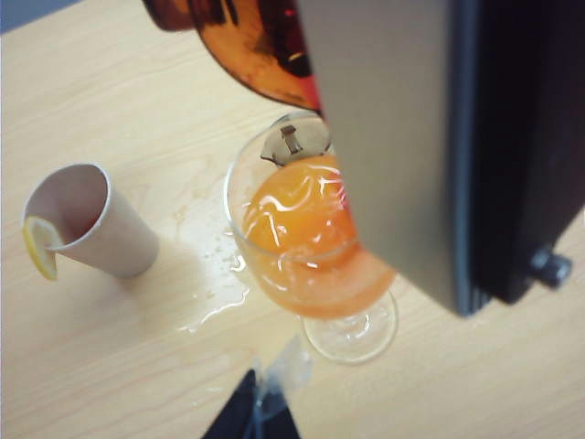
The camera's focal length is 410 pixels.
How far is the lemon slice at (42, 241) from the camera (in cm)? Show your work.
Physical size ≈ 4.3 cm
Edges: (30, 216), (56, 269)
Size in pixels = √((56 − 30)² + (269 − 216)²) = 59 px
Distance = focal length × physical size ÷ size in pixels = 410 × 4.3 ÷ 59 = 29.9 cm
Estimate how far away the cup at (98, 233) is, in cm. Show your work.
Physical size ≈ 10.9 cm
Edges: (46, 177), (136, 274)
Size in pixels = √((136 − 46)² + (274 − 177)²) = 132 px
Distance = focal length × physical size ÷ size in pixels = 410 × 10.9 ÷ 132 = 33.9 cm
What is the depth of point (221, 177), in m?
0.420
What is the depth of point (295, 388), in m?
0.316
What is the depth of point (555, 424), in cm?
27.4
